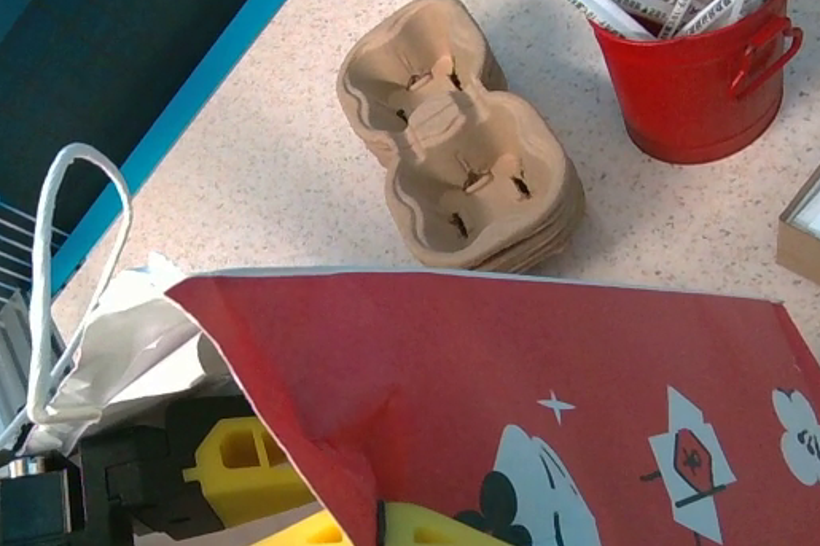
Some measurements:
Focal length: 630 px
> Would the cardboard cup carrier at (457, 139) make it through a 0.059 metres-wide passage?
[A] Yes
[B] No
B
